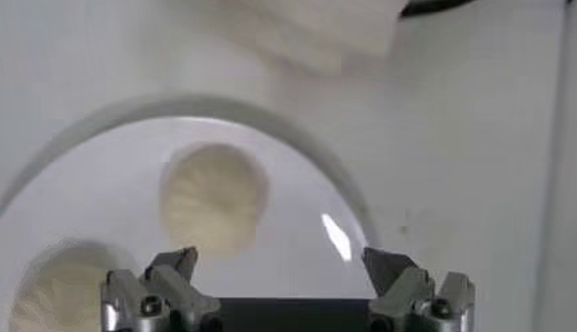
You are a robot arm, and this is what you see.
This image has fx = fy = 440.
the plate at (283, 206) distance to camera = 35 cm
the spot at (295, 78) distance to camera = 37 cm
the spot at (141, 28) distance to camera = 34 cm
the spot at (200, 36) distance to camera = 36 cm
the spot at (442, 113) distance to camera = 40 cm
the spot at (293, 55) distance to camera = 35 cm
